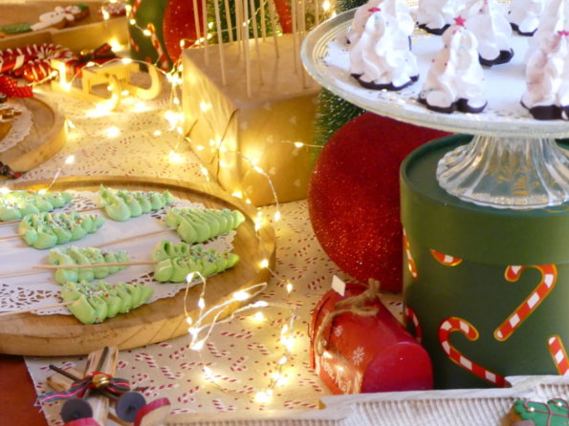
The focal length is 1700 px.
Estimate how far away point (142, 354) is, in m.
1.276
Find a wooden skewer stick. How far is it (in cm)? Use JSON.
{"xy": [240, 1], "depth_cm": 152.0}
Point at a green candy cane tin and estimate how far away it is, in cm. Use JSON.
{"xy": [514, 274], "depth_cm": 114.2}
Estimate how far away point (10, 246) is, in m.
1.358
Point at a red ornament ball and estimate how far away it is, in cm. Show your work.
Location: (364, 197)
Endpoints: (359, 282), (370, 114)
Size in pixels = √((370 − 359)² + (282 − 114)²) = 168 px
Physical size ≈ 13.0 cm
Distance = focal length × physical size / size in pixels = 1700 × 13.0 / 168 = 131.5 cm
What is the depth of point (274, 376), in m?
1.249
